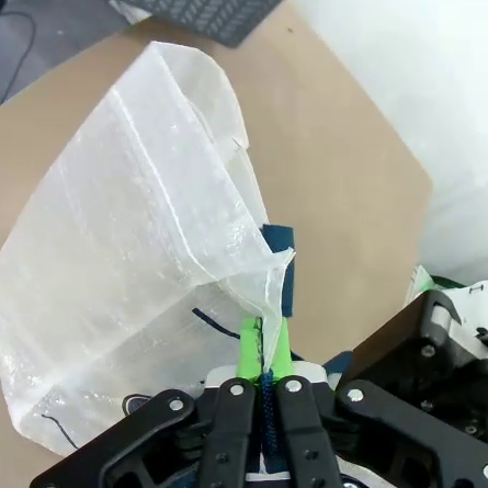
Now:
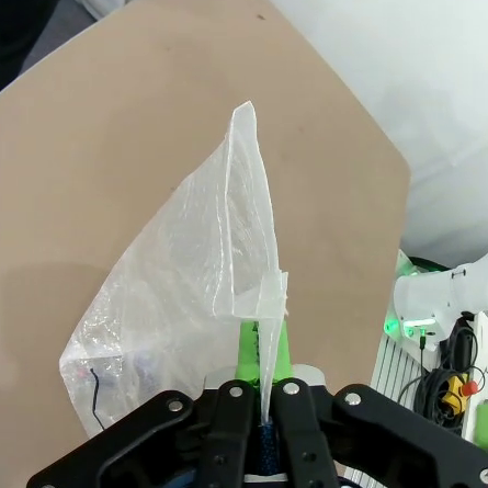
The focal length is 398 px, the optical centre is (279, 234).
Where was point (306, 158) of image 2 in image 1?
[326, 164]
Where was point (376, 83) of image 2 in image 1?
[404, 103]
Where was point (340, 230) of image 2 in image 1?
[356, 235]
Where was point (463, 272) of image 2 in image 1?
[481, 287]
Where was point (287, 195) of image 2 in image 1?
[305, 197]
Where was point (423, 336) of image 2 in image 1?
hidden
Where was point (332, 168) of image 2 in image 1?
[352, 175]
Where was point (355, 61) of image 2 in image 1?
[384, 80]
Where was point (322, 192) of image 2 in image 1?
[341, 197]
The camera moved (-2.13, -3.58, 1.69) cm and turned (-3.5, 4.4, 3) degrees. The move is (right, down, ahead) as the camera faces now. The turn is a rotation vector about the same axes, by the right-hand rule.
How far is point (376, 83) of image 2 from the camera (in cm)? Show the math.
Same point in image 1: (404, 103)
Lens distortion: too large to triangulate
Estimated depth ≈ 111.4 cm
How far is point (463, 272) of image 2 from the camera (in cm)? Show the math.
Same point in image 1: (481, 287)
Lens distortion: too large to triangulate
Estimated depth ≈ 78.8 cm
